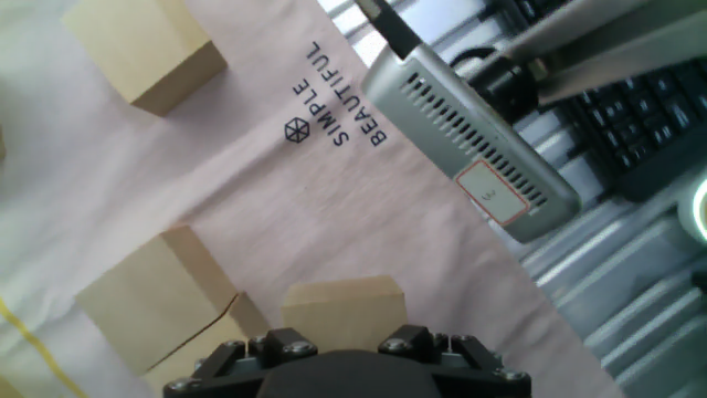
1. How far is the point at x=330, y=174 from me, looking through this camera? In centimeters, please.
34.7
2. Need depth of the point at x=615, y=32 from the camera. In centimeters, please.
15.4
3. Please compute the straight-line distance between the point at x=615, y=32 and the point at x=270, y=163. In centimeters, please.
23.7
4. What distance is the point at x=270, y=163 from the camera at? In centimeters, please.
34.4
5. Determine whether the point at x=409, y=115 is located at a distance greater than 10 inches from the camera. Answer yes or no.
No.
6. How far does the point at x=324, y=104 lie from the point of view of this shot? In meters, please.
0.338
